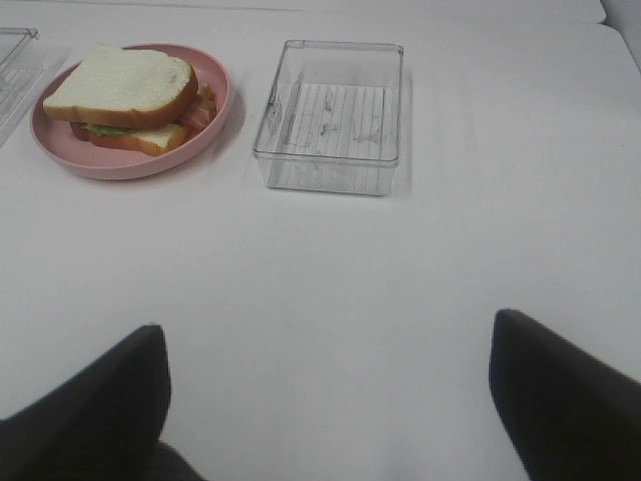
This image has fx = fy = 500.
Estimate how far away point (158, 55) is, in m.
0.53
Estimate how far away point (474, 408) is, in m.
0.35
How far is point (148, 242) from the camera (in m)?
0.45
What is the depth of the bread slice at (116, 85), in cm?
50.0
